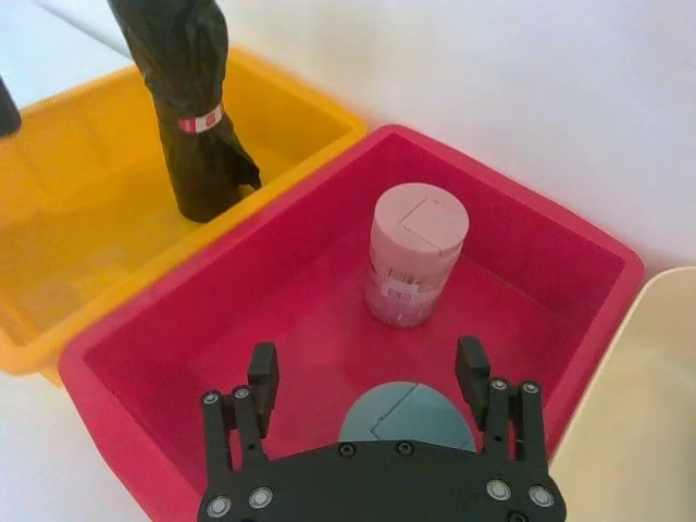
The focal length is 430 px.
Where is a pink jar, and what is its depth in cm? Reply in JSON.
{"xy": [415, 256], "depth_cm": 21.1}
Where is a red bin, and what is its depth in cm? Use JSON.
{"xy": [522, 250], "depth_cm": 27.1}
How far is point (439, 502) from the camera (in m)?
0.098
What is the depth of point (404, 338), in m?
0.267
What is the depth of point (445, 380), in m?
0.254
